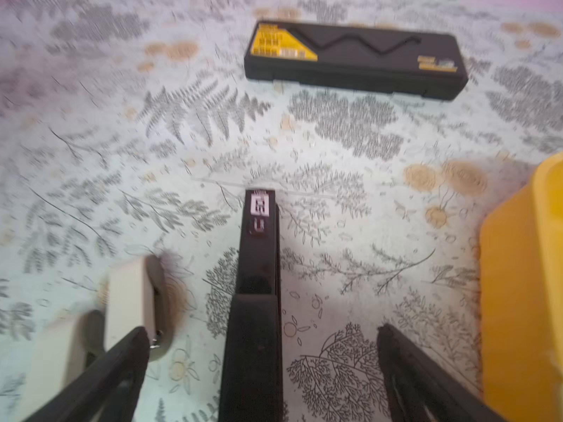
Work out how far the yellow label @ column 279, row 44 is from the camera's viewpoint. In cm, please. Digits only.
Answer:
28.2
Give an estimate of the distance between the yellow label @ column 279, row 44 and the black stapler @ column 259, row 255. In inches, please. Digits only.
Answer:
9.7
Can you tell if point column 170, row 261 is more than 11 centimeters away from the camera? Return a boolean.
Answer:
True
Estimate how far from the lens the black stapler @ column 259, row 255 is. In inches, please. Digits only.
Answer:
6.5
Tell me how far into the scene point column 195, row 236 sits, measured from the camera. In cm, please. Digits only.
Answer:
20.0
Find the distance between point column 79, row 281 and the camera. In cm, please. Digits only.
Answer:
18.0
